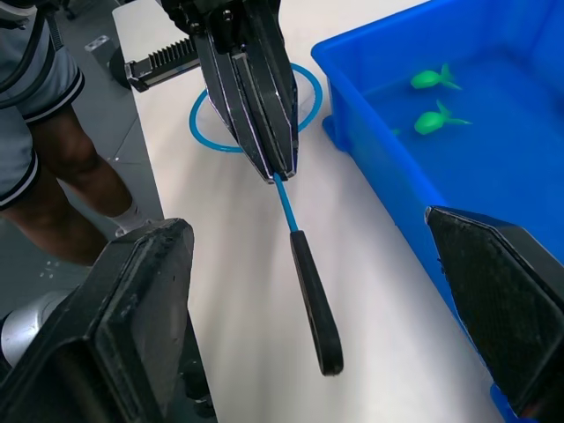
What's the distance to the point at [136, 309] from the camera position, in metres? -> 0.059
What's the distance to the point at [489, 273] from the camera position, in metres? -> 0.071
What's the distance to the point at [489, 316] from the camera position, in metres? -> 0.072
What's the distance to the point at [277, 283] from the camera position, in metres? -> 0.262
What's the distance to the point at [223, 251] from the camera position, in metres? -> 0.290
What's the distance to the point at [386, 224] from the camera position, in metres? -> 0.266
